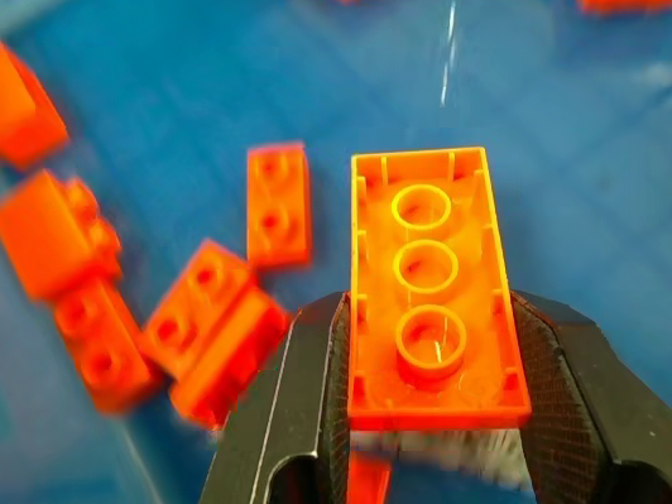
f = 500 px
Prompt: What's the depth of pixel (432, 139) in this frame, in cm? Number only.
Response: 14.8

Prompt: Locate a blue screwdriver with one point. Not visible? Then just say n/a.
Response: n/a

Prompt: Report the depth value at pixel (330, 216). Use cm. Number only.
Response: 14.2

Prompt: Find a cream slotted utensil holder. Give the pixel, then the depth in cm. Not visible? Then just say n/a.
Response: n/a

